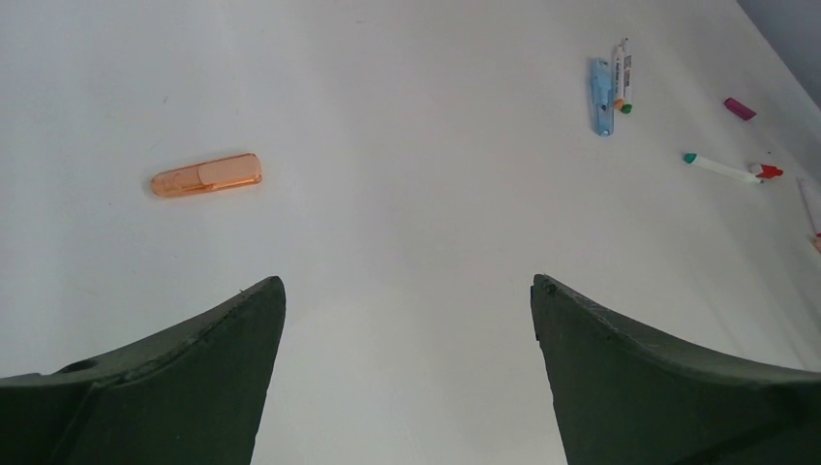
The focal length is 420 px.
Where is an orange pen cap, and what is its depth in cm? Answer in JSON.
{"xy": [234, 171], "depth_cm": 35.0}
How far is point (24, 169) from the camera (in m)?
0.321
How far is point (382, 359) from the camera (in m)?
0.332
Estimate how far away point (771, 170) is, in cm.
52.3
